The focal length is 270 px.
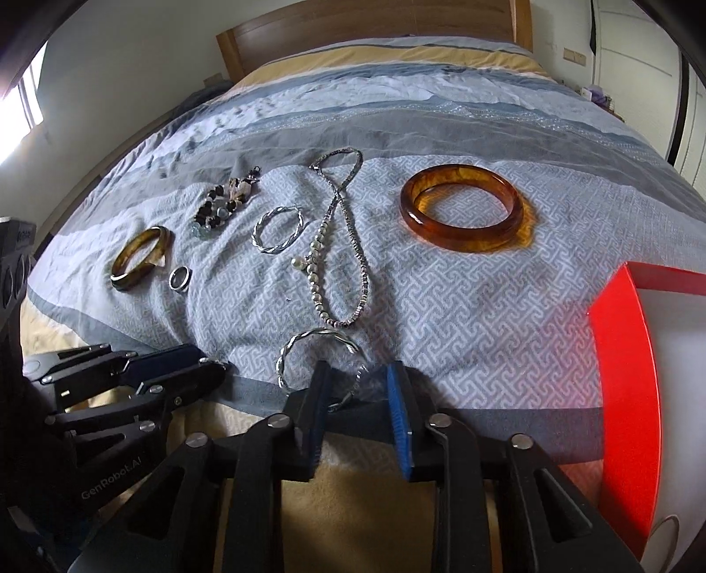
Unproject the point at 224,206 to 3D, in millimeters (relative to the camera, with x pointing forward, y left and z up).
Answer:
(205, 117, 81)

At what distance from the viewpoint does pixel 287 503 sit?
7.9 centimetres

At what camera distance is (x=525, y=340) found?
0.317ft

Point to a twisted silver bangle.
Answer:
[284,351]

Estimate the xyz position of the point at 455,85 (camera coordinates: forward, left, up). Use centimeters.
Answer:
(39.7, -19.5, 43.6)

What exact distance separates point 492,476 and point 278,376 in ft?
0.298

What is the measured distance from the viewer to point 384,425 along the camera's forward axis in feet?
0.302

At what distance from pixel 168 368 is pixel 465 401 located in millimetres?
143

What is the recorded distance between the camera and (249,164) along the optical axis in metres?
0.244

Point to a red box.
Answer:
(626, 373)

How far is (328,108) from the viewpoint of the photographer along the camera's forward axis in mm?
363

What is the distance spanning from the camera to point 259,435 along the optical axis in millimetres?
67

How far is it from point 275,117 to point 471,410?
1.687 feet

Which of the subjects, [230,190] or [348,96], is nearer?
[230,190]

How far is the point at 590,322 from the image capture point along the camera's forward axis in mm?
92

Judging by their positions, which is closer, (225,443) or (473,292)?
(225,443)

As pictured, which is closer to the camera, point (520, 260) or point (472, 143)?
point (520, 260)

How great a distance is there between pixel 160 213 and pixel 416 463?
1.076 ft

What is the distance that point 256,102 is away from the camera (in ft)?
1.917
